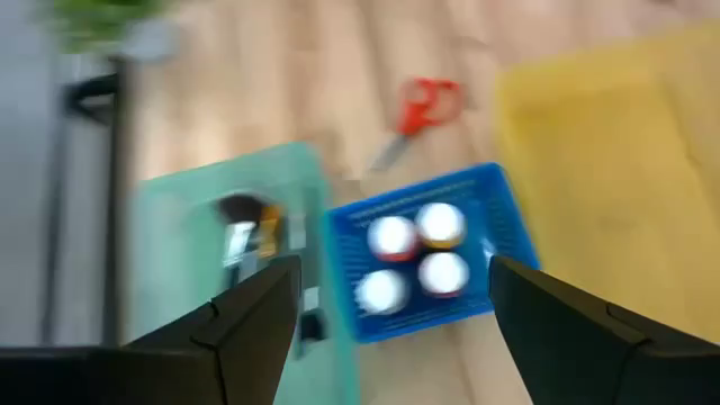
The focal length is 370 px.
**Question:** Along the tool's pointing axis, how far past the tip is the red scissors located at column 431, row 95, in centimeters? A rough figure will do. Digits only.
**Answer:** 30

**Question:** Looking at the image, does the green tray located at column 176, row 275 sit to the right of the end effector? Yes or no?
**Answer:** no

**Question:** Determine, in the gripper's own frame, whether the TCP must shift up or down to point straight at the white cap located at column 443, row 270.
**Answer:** down

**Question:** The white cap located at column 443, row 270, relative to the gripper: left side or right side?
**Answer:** right

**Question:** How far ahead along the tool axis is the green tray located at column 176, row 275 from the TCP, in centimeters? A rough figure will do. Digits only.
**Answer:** 24

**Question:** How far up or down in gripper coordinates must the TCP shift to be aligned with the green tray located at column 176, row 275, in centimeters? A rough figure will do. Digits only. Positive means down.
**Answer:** 15

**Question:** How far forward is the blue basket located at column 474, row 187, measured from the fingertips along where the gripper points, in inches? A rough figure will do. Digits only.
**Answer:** 9

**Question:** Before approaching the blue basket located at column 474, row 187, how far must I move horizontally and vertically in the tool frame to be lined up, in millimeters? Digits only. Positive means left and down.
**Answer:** (-89, 41)

